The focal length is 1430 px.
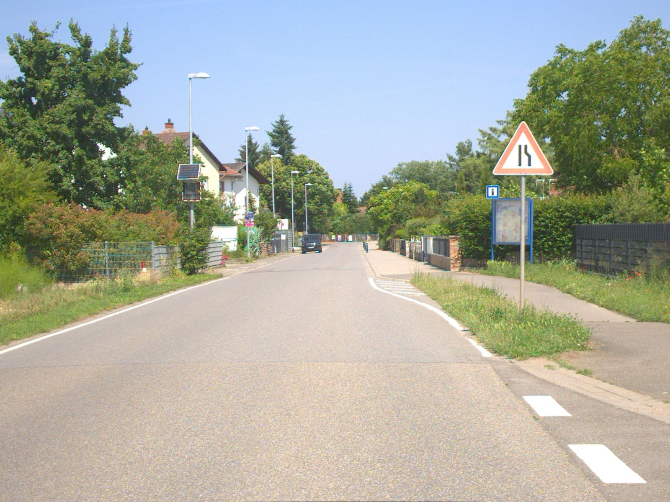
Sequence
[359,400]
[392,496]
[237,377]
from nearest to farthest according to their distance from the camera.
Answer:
[392,496] < [359,400] < [237,377]

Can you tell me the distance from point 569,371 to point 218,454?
21.6 feet

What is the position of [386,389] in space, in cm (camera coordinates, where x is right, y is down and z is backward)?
(49, 131, -1366)

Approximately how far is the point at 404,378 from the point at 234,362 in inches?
96.3

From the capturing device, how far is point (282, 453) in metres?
9.86

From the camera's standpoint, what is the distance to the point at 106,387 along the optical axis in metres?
14.1

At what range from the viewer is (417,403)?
1262 cm

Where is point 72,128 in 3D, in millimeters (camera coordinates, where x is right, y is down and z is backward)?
(-9963, -4630, -54529)

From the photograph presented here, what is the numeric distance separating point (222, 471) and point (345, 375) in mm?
5767

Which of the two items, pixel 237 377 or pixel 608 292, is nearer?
pixel 237 377

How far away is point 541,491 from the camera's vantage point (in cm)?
837

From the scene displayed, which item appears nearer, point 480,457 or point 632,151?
point 480,457

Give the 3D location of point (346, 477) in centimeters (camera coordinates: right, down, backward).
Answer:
(7, 140, -890)

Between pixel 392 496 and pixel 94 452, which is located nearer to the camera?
pixel 392 496

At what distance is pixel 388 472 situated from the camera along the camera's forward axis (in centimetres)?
907

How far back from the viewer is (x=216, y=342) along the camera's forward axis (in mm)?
19249

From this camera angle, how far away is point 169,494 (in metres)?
8.31

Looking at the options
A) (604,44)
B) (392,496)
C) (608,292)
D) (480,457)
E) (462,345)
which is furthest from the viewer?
(604,44)

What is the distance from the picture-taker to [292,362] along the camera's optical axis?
53.4 ft

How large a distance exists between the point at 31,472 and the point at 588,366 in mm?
8190

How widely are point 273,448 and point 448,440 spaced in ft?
4.55

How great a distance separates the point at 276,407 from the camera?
12217 mm

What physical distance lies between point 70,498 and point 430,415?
4360 mm
